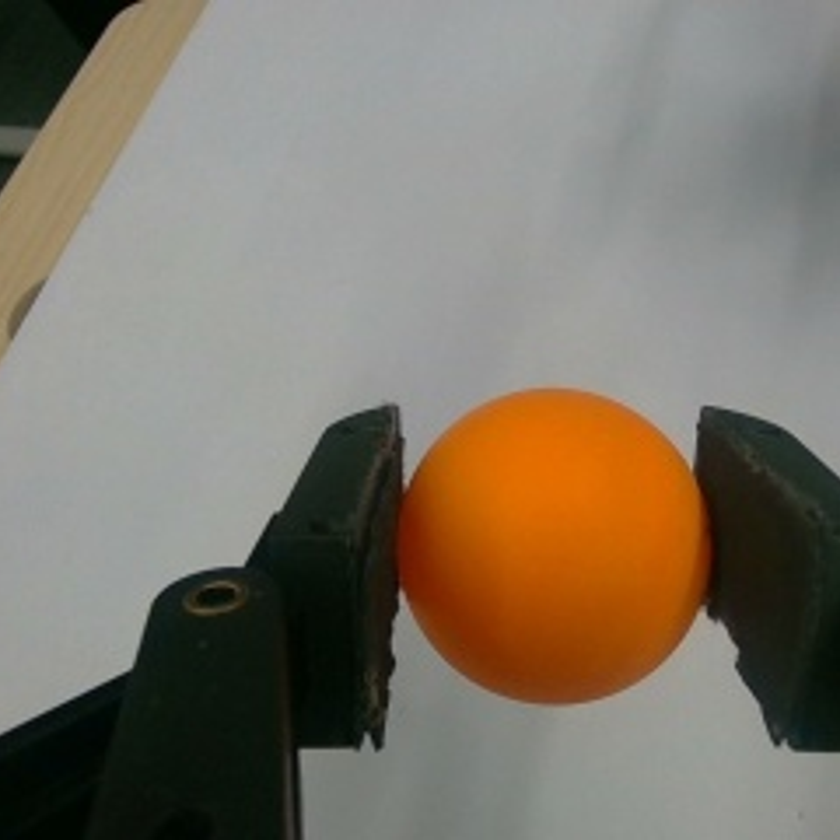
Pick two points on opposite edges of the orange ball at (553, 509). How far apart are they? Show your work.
Physical span: about 3.4 cm
Opposite edges: (553, 390), (553, 701)
Apparent span = 701 - 390 = 311 px
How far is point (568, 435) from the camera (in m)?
0.080
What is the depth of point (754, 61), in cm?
35.0
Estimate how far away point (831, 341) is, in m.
0.284
